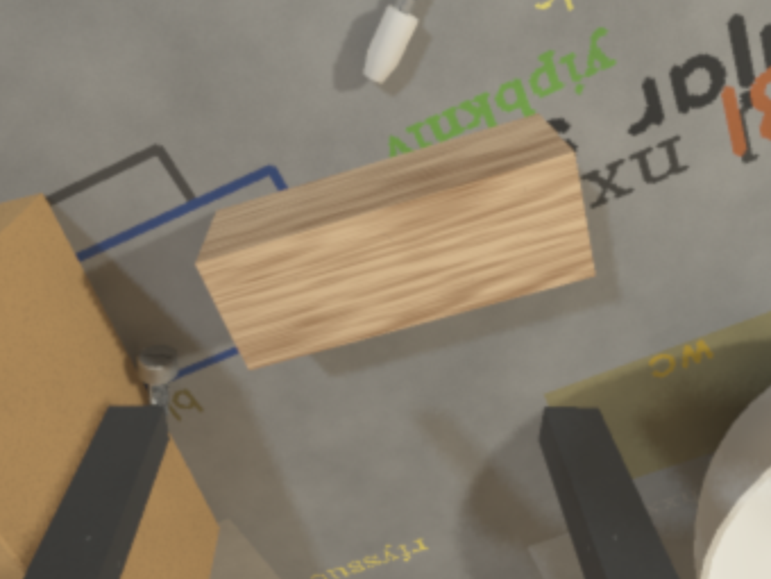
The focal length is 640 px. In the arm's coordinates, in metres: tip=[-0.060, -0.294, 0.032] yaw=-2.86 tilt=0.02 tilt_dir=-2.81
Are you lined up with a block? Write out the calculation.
Block: pixel (400, 241)
Going straight down, the gripper lands at: (351, 254)
Offset right in the picture ≈ 0.015 m
Offset up in the picture ≈ 0.004 m
Picture right, in the arm's axes = (cos(yaw), sin(yaw)) = (cos(-2.86), sin(-2.86)) = (-0.961, -0.278)
Picture up, in the arm's axes = (-sin(yaw), cos(yaw)) = (0.278, -0.961)
Move = offset right · picture right + offset up · picture up = 0.015 · (-0.961, -0.278) + 0.004 · (0.278, -0.961) = (-0.013, -0.008) m
Target = tip + move = (-0.060, -0.294) + (-0.013, -0.008) = (-0.073, -0.302) m
Distance to move = √((-0.013)² + (-0.008)²) = 0.015 m
Lined up (within 0.02 m)? 0.015 < 0.02, so yes
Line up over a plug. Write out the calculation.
Plug: pixel (393, 32)
Going straight down, the gripper lands at: (351, 254)
Offset right in the picture ≈ 0.012 m
Offset up in the picture ≈ 0.061 m
Picture right, in the arm's axes = (cos(yaw), sin(yaw)) = (cos(-2.86), sin(-2.86)) = (-0.961, -0.278)
Picture up, in the arm's axes = (-sin(yaw), cos(yaw)) = (0.278, -0.961)
Move = offset right · picture right + offset up · picture up = 0.012 · (-0.961, -0.278) + 0.061 · (0.278, -0.961) = (0.005, -0.062) m
Target = tip + move = (-0.060, -0.294) + (0.005, -0.062) = (-0.055, -0.356) m
Distance to move = √(0.005² + (-0.062)²) = 0.062 m
Lined up to begin with (within 0.02 m)? 0.062 ≥ 0.02, so no
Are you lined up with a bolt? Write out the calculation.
Bolt: pixel (157, 373)
Going straight down, the gripper lands at: (351, 254)
Offset right in the picture ≈ -0.073 m
Offset up in the picture ≈ -0.065 m
Picture right, in the arm's axes = (cos(yaw), sin(yaw)) = (cos(-2.86), sin(-2.86)) = (-0.961, -0.278)
Picture up, in the arm's axes = (-sin(yaw), cos(yaw)) = (0.278, -0.961)
Move = offset right · picture right + offset up · picture up = -0.073 · (-0.961, -0.278) + (-0.065) · (0.278, -0.961) = (0.052, 0.083) m
Target = tip + move = (-0.060, -0.294) + (0.052, 0.083) = (-0.008, -0.211) m
Distance to move = √(0.052² + 0.083²) = 0.098 m
Lined up (within 0.02 m)? 0.098 ≥ 0.02, so no
